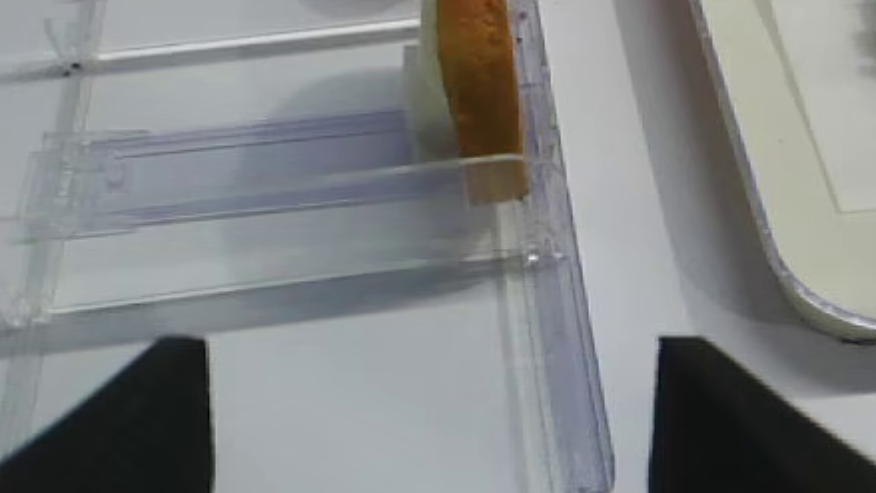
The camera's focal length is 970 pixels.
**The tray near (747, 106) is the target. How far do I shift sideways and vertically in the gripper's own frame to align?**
right 10.9 centimeters, then down 2.8 centimeters

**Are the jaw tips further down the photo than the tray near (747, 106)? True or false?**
true

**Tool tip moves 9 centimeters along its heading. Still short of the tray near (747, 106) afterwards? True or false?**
true

